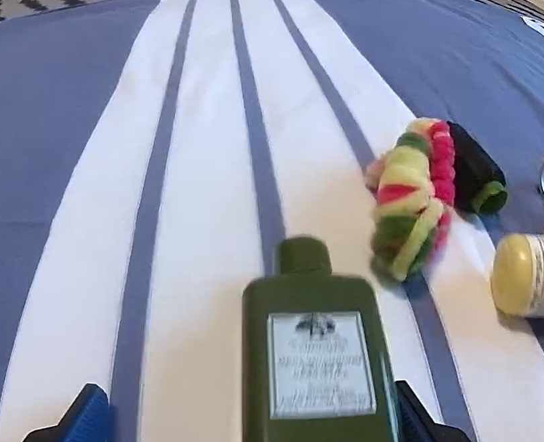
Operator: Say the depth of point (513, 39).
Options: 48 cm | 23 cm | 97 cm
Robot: 48 cm
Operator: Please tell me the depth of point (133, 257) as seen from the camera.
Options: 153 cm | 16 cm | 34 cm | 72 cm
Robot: 16 cm
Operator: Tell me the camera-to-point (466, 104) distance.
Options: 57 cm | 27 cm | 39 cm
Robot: 27 cm
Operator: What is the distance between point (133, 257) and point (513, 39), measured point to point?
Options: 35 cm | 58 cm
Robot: 58 cm
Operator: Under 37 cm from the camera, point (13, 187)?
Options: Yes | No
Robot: Yes
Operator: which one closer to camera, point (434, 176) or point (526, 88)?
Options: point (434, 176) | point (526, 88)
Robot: point (434, 176)
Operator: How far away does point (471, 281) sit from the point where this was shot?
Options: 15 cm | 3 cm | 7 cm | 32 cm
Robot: 15 cm
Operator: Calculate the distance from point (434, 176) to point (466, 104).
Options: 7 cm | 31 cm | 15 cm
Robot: 15 cm
